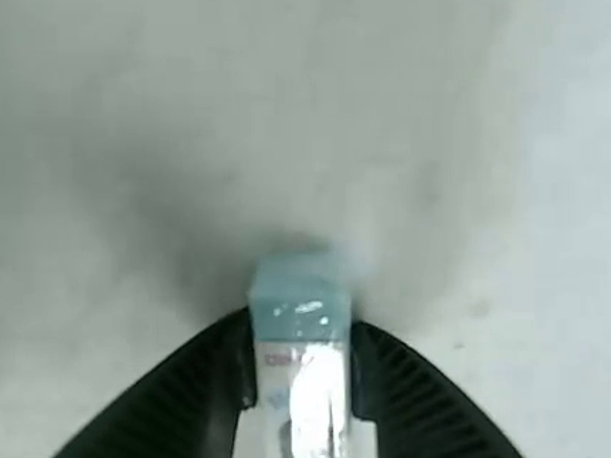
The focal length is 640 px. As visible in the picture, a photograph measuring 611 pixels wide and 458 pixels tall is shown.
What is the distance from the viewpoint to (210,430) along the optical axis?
101 mm

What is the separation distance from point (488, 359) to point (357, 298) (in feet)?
0.11

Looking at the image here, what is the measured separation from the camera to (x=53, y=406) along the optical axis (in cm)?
14.7

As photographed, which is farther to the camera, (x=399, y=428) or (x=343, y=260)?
(x=343, y=260)

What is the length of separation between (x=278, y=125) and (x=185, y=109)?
1.8 centimetres

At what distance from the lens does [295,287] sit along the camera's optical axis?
122mm

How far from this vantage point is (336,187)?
12.8cm

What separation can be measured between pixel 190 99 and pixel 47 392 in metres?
0.07

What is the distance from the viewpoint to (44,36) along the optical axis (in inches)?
4.64

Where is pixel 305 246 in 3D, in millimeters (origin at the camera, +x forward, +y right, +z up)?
(133, 0, -4)

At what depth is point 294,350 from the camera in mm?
117

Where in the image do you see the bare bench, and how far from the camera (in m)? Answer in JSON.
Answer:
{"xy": [563, 101], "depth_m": 0.121}

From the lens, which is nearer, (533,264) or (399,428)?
(399,428)

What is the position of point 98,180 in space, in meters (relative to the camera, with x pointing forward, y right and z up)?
(0.128, -0.041, 0.010)

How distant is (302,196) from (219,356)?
0.04 m

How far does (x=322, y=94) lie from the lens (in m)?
0.12

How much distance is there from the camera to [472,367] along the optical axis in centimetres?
14.3
